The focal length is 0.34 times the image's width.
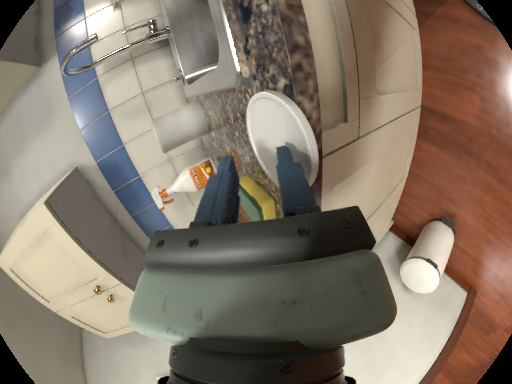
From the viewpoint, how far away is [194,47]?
40.7 cm

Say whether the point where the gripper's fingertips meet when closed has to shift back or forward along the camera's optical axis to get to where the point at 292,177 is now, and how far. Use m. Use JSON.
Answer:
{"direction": "back", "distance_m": 0.049}

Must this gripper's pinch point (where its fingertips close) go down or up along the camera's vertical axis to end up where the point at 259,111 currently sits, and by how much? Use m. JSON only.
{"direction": "up", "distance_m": 0.061}

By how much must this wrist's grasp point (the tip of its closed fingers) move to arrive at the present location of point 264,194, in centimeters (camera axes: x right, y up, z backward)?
(1.3, -2.8, -13.3)

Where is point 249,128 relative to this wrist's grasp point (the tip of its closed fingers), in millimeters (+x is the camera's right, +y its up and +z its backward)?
(-9, 56, -60)

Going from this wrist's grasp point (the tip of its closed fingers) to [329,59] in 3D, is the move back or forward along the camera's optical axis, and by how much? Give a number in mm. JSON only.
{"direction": "forward", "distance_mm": 22}

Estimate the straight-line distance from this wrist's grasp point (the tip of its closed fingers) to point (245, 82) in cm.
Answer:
10.8

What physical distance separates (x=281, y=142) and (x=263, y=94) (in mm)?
50

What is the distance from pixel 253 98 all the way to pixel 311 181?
103 millimetres

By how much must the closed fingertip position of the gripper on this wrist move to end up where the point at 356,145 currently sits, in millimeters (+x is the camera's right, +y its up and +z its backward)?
(178, 59, -120)

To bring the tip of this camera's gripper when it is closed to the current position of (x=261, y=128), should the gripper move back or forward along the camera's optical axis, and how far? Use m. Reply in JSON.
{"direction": "forward", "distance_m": 0.035}

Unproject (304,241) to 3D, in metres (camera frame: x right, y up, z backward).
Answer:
(0.017, -0.017, -0.058)

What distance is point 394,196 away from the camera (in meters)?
0.62

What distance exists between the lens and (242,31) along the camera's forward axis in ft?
0.41

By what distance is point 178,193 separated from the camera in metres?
0.75

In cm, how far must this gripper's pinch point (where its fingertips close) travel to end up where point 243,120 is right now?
11.6

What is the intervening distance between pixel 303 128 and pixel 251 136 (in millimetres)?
104

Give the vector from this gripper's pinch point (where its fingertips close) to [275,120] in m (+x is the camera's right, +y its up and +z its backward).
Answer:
(0.017, 0.043, -0.004)

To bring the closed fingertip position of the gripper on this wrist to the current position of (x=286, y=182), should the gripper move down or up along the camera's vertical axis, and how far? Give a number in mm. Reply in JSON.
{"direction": "down", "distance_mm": 18}

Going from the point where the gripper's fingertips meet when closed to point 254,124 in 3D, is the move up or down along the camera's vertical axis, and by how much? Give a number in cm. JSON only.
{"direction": "up", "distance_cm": 5.5}
